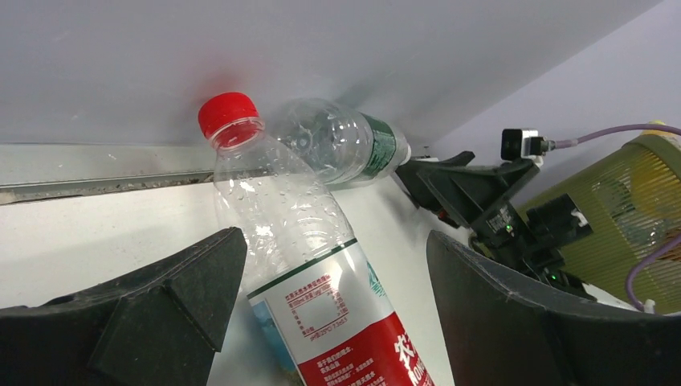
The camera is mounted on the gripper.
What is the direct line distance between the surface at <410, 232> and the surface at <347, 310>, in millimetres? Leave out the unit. 271
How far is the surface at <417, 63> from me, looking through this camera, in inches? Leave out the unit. 12.5
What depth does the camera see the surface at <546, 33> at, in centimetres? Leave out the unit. 45.6
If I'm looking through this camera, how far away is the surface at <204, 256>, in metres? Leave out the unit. 0.109
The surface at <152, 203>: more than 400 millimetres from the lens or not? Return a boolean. False
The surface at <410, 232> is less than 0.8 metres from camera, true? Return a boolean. True
